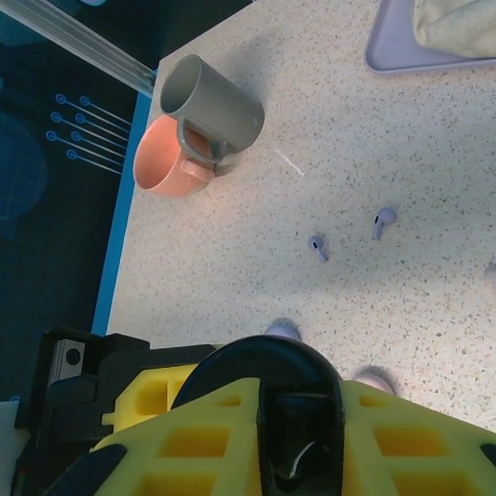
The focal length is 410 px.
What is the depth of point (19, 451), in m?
0.13
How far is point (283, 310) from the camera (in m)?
0.45
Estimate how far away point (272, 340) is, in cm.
10.2
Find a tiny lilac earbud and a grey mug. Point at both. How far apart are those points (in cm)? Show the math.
Tiny lilac earbud: at (386, 216), depth ≈ 39.1 cm
Grey mug: at (207, 103), depth ≈ 48.3 cm
Gap across the image ≈ 24.1 cm
Depth gap = 48.3 − 39.1 = 9.2 cm
Straight-line distance = √(gap across the image² + depth gap²) = √(24.1² + 9.2²) = 25.8 cm
